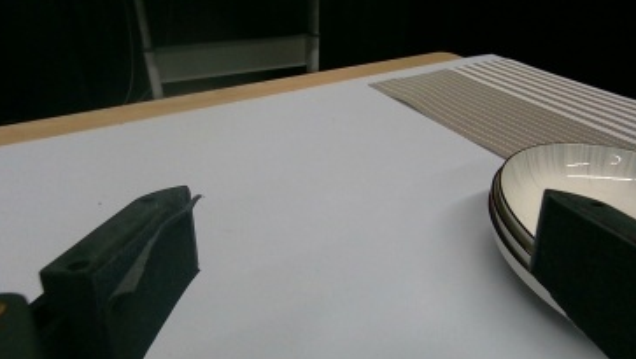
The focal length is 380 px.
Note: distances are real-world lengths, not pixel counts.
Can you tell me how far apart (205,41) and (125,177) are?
4.737 ft

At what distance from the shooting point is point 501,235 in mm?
221

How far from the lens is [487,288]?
0.23m

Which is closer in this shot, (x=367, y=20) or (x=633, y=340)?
(x=633, y=340)

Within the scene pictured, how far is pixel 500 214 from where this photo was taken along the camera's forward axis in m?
0.23

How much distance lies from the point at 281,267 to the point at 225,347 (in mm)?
61

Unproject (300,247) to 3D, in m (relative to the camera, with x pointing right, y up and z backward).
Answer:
(-0.012, -0.046, -0.255)

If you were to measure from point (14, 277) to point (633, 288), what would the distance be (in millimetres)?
287

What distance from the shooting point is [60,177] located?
12.38 inches

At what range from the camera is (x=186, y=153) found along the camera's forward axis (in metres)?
0.35

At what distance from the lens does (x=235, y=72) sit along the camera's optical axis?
1.72 m

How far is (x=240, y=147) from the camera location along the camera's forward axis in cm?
36.3

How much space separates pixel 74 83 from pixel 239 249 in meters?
1.50

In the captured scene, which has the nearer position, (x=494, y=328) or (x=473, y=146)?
(x=494, y=328)

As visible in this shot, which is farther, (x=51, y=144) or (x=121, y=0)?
(x=121, y=0)

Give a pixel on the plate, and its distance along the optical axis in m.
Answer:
[603, 174], 0.290 m

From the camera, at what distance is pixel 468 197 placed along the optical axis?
30.8 cm

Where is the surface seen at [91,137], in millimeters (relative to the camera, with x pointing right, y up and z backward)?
(-218, 41, -372)
